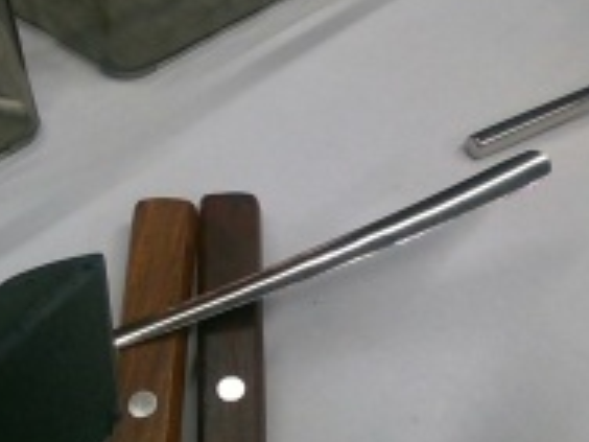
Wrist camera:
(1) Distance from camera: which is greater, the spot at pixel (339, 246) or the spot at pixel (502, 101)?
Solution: spot at pixel (502, 101)
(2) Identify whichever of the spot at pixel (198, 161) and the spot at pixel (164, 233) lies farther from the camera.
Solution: spot at pixel (198, 161)
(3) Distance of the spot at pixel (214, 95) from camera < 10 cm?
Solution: No.
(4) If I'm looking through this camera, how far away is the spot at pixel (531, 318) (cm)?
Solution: 17.8
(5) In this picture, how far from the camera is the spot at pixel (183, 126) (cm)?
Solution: 22.2
